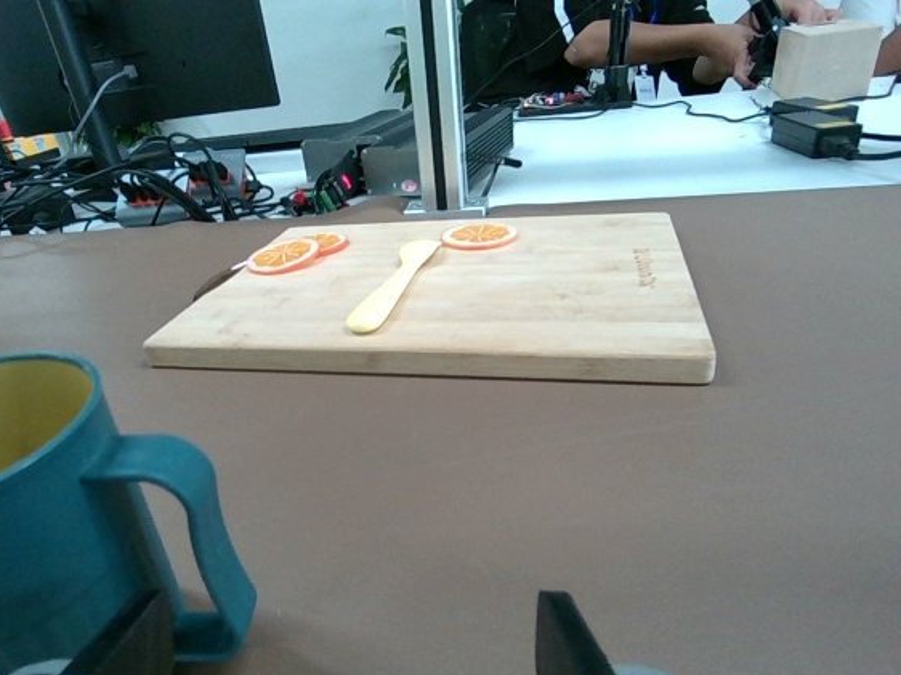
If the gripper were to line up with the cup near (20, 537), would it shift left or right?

Left

